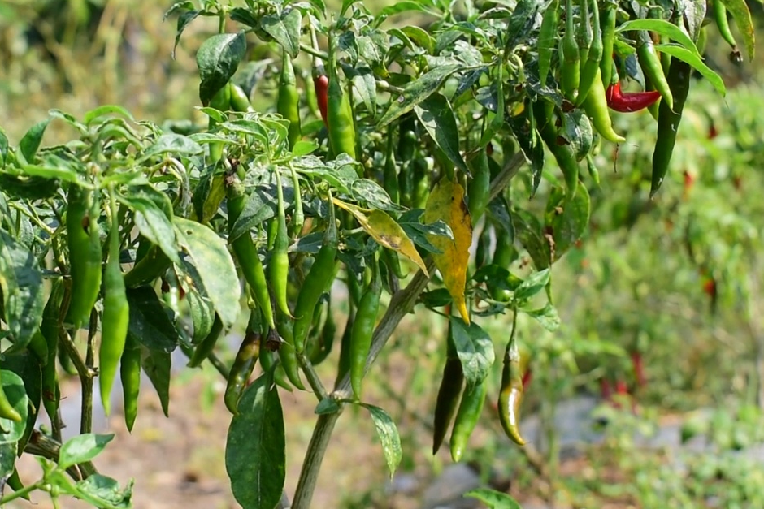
Q1. Length of the straight line joining the red chili pepper at x=322, y=91 and the yellowing leaf at x=456, y=246? A rough figure will do.
A1. 10 cm

Q2. between the red chili pepper at x=322, y=91 and the green chili pepper at x=111, y=309 which is further from camera
A2. the red chili pepper

Q3. Estimate the distance from the camera to the green leaf at x=19, y=286. A rough figure will do.
A3. 61 cm

Q4. What's the z-distance of the yellowing leaf at x=456, y=246 from the camera? A rough figure will do.
A4. 75 cm

Q5. Determine whether point x=480, y=27 is positioned farther from the camera than point x=204, y=179. Return a boolean.
A5. true

